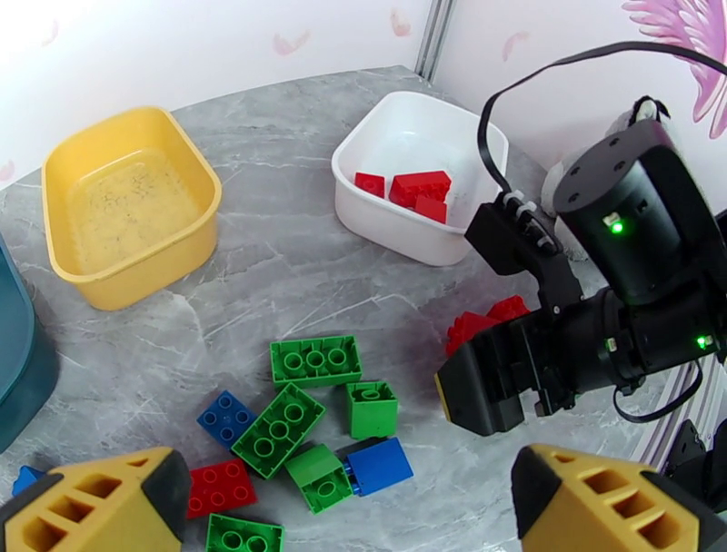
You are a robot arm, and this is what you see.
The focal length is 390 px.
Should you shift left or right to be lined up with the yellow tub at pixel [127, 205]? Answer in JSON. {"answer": "left"}
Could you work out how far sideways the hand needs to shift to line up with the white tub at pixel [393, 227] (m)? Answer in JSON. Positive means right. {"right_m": 0.034}
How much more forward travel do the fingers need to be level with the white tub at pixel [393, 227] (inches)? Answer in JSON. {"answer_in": 10.1}
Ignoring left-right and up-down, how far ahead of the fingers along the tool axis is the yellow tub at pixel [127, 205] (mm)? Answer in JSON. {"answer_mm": 293}
